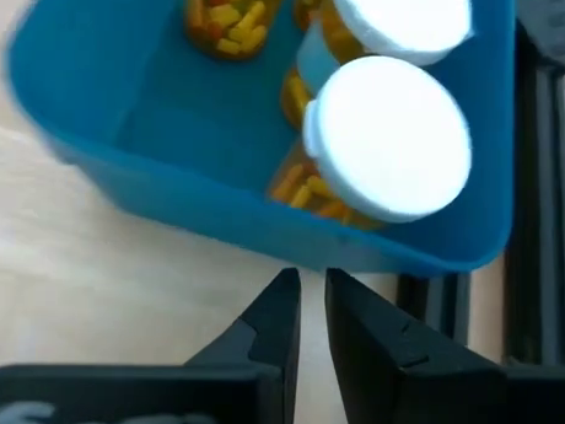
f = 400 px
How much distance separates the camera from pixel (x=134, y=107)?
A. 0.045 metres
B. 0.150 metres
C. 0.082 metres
B
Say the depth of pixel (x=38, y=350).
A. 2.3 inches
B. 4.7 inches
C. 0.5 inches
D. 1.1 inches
B
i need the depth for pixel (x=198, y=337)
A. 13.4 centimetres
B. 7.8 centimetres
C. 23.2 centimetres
A
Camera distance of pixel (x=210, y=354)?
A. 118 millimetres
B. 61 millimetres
B
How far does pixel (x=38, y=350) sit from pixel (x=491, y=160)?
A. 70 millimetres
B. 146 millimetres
B
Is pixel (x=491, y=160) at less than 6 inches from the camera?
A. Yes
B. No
A
